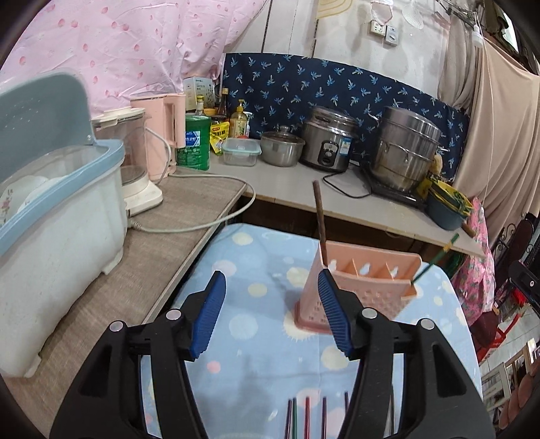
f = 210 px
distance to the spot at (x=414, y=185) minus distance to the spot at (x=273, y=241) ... 21.5 centimetres
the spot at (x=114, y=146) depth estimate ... 21.1 centimetres
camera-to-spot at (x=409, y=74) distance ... 77.3 centimetres
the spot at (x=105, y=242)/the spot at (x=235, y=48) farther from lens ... The spot at (x=235, y=48)
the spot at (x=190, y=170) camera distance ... 60.2 centimetres
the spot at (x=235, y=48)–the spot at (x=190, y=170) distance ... 89.3 centimetres
